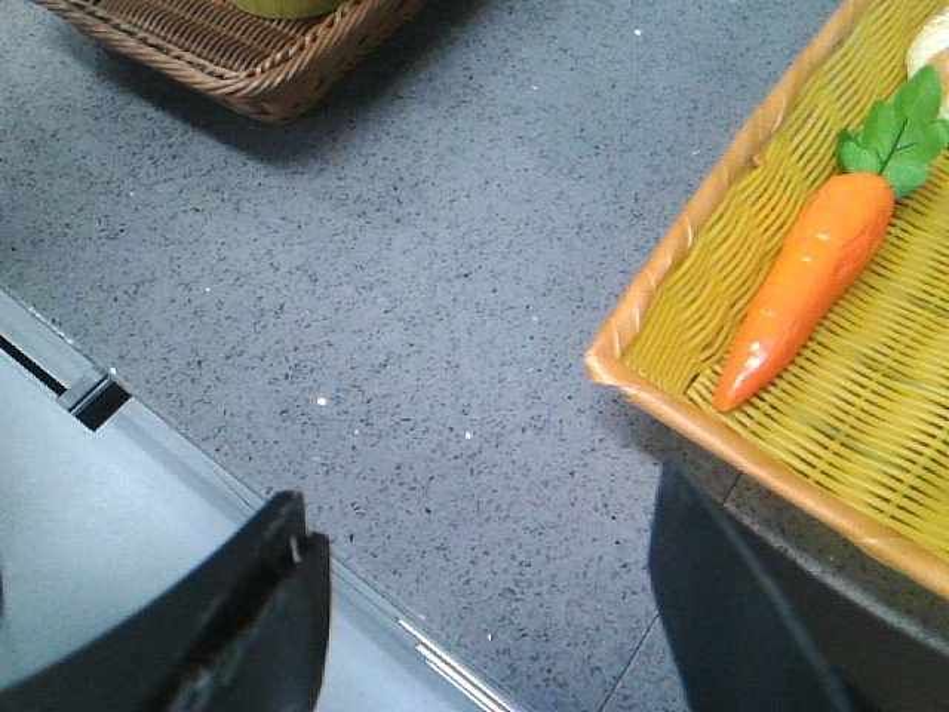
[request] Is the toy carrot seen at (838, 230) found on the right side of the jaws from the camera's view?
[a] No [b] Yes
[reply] b
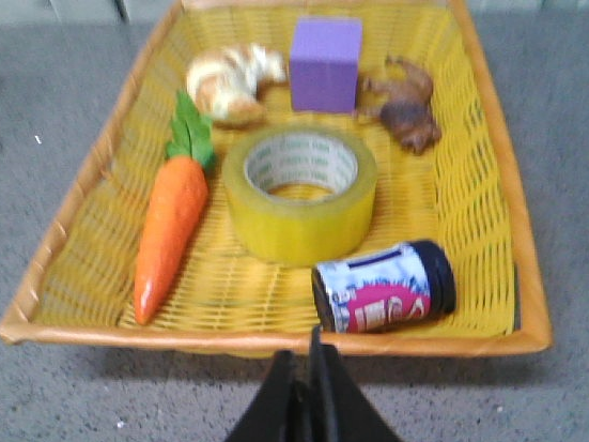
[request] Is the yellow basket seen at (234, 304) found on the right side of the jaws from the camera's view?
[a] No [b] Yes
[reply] a
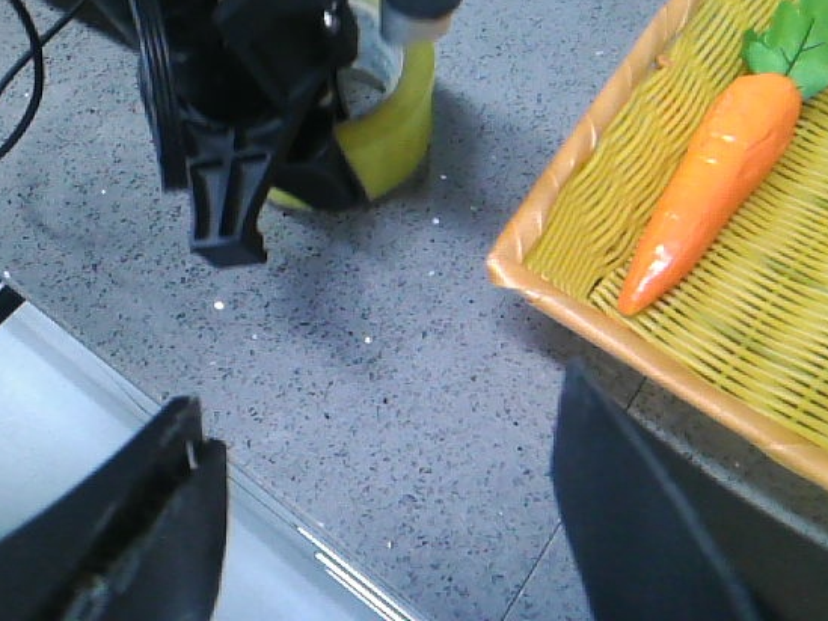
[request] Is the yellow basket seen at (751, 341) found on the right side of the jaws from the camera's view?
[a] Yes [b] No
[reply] a
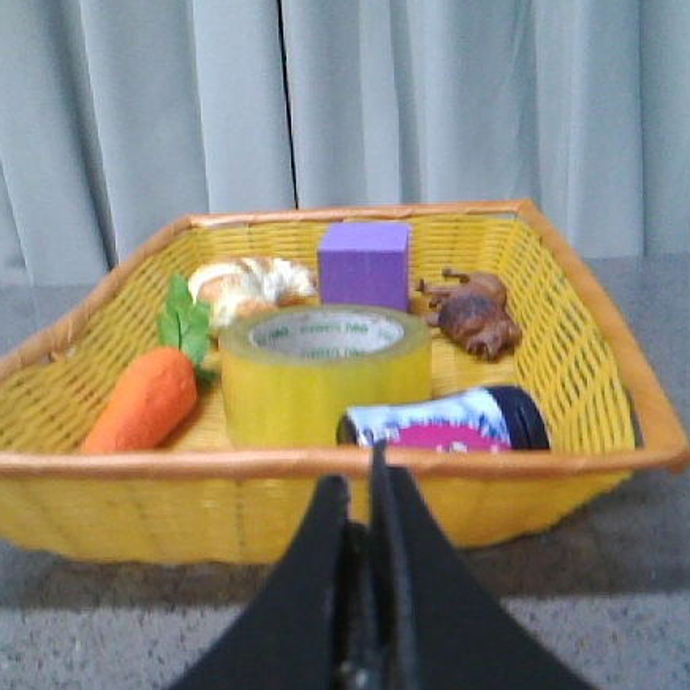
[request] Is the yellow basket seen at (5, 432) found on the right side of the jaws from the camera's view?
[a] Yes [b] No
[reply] b
